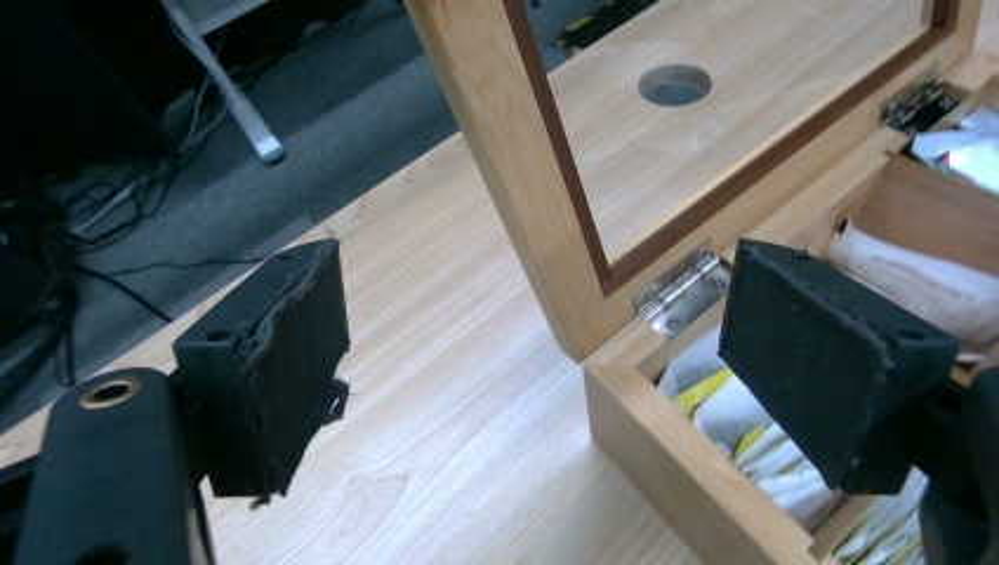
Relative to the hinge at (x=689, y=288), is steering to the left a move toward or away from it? Away from.
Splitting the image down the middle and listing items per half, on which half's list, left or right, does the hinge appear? Right.
